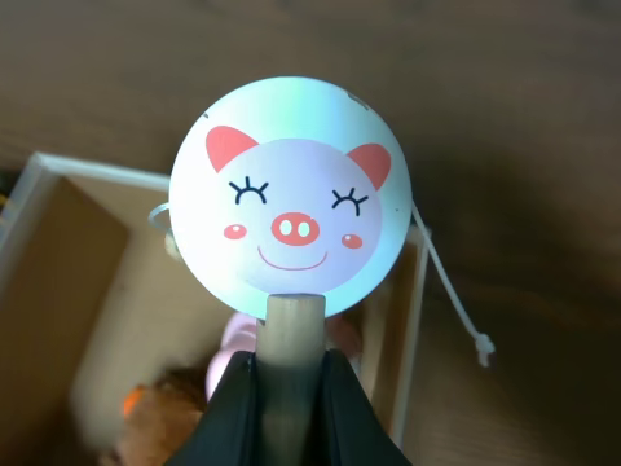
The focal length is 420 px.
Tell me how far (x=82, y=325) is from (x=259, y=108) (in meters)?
0.216

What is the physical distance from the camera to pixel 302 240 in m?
0.087

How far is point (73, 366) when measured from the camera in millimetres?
244

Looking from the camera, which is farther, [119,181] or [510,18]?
[510,18]

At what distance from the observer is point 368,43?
0.327 m

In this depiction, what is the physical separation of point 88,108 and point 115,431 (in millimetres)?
238

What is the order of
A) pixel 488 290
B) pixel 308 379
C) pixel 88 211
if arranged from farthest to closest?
pixel 488 290, pixel 88 211, pixel 308 379

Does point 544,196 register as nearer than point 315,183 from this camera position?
No

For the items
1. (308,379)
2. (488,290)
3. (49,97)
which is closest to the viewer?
(308,379)

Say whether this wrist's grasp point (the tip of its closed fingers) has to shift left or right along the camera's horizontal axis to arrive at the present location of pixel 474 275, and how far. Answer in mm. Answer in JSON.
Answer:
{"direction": "right", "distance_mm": 105}

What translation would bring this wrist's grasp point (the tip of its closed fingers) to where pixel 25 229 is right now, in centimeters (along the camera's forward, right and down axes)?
(8.3, -12.1, -3.6)

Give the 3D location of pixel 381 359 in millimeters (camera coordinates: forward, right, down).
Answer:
(224, 37, 67)

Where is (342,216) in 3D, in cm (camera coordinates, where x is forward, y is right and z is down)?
(8.8, 0.7, -0.3)

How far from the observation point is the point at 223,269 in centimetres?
8.7

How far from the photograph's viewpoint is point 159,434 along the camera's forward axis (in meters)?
0.178

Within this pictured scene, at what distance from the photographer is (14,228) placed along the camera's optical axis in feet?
0.573

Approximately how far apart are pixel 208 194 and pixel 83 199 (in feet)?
0.522

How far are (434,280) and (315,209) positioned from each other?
193 millimetres

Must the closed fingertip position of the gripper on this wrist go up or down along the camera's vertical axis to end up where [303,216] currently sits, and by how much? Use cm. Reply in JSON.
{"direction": "up", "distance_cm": 3.8}

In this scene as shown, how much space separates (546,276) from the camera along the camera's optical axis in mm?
259

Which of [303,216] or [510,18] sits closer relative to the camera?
[303,216]

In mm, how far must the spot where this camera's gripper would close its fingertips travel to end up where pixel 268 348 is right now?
18

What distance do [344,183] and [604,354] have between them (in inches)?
9.21

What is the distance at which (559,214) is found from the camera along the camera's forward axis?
27.3cm

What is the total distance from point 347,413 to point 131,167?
0.281 meters

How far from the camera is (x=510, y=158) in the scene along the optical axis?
28.7 cm

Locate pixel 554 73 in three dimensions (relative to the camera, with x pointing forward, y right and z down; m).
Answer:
(0.309, 0.175, -0.115)
